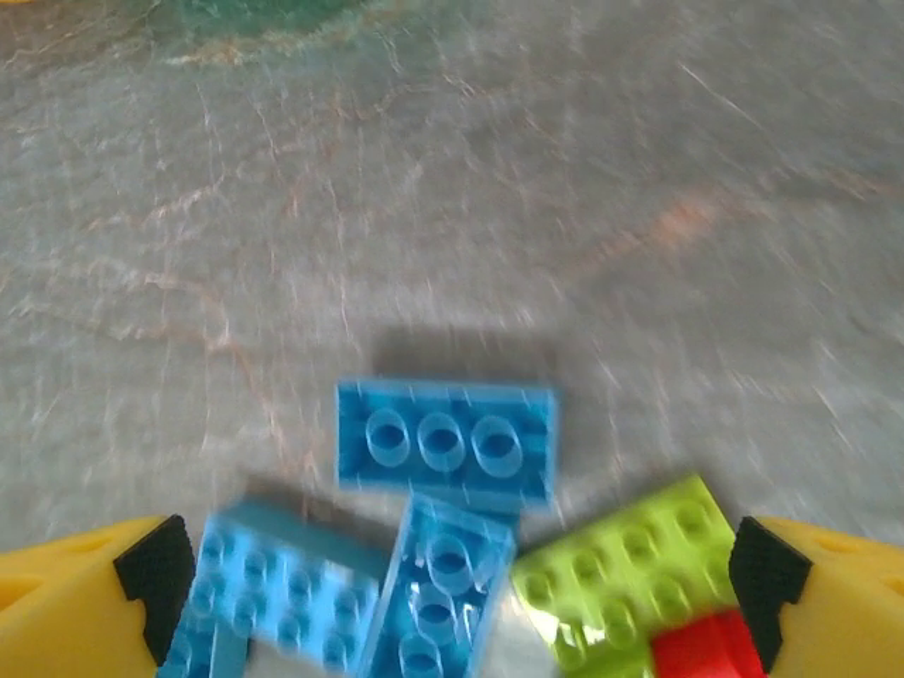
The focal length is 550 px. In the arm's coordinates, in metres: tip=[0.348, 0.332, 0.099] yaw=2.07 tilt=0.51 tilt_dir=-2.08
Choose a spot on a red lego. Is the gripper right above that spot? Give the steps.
Red lego: at (706, 654)
Where the gripper would land: (520, 458)
Error right in the picture: about 0.048 m
Error up in the picture: about -0.046 m
Picture right, in the arm's axes = (cos(yaw), sin(yaw)) = (cos(2.07), sin(2.07)) = (-0.479, 0.878)
Picture up, in the arm's axes = (-sin(yaw), cos(yaw)) = (-0.878, -0.479)
Move = error right * picture right + error up * picture up = 0.048 * (-0.479, 0.878) + (-0.046) * (-0.878, -0.479) = (0.017, 0.064) m
Goal = tip + move = (0.348, 0.332) + (0.017, 0.064) = (0.365, 0.396) m
Distance to move = sqrt(0.017^2 + 0.064^2) = 0.066 m
Lined up (within 0.02 m)? 0.066 >= 0.02, so no
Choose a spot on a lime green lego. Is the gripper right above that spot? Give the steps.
Lime green lego: at (629, 585)
Where the gripper would land: (520, 458)
Error right in the picture: about 0.030 m
Error up in the picture: about -0.038 m
Picture right, in the arm's axes = (cos(yaw), sin(yaw)) = (cos(2.07), sin(2.07)) = (-0.479, 0.878)
Picture up, in the arm's axes = (-sin(yaw), cos(yaw)) = (-0.878, -0.479)
Move = error right * picture right + error up * picture up = 0.030 * (-0.479, 0.878) + (-0.038) * (-0.878, -0.479) = (0.019, 0.045) m
Goal = tip + move = (0.348, 0.332) + (0.019, 0.045) = (0.367, 0.377) m
Distance to move = sqrt(0.019^2 + 0.045^2) = 0.049 m
Lined up (within 0.02 m)? 0.049 >= 0.02, so no
